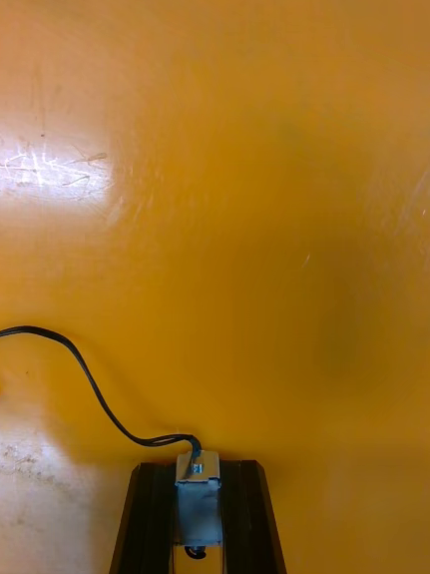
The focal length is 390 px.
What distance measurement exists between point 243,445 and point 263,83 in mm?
85

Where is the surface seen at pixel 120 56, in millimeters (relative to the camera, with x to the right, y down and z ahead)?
(-20, -48, 80)

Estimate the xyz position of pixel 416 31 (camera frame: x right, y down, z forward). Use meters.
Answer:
(0.043, -0.054, 0.084)

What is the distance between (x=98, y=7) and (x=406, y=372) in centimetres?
10.8

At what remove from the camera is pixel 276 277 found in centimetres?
9.2

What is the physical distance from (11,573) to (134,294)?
0.273 feet

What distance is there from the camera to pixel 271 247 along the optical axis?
0.297 ft

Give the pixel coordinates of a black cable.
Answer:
[90,380]

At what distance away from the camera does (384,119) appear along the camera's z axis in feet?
0.286

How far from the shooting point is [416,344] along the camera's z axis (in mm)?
98

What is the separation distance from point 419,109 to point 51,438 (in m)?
0.115

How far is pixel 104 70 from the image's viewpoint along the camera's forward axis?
0.265ft

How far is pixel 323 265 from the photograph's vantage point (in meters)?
0.092

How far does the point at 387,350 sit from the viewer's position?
0.097 meters

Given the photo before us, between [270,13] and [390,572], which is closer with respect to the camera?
[270,13]

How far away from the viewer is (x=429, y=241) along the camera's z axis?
9.3 cm
